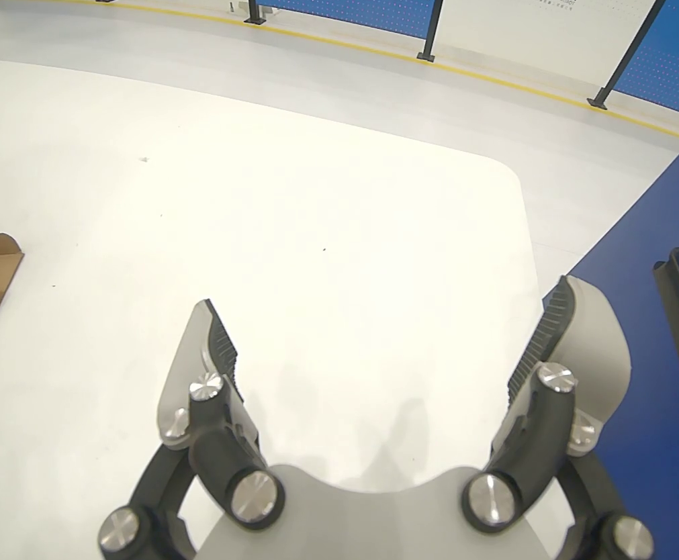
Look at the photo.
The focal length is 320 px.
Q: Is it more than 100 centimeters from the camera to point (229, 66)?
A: Yes
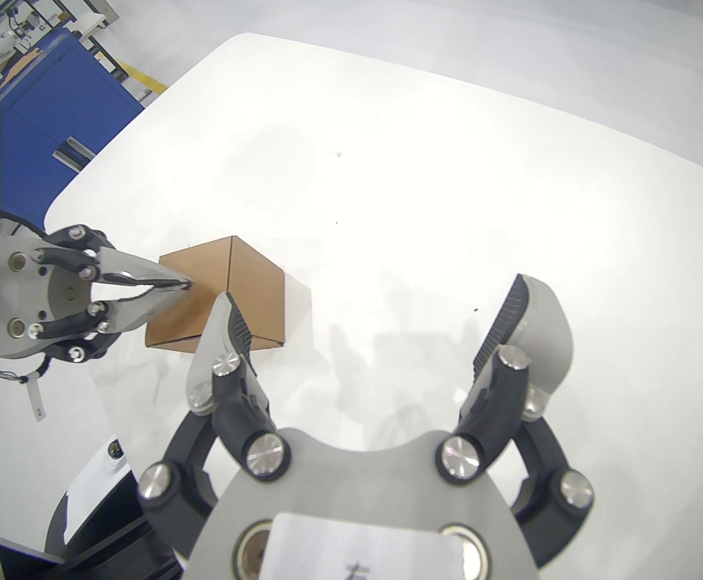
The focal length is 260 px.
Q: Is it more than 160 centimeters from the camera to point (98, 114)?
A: No
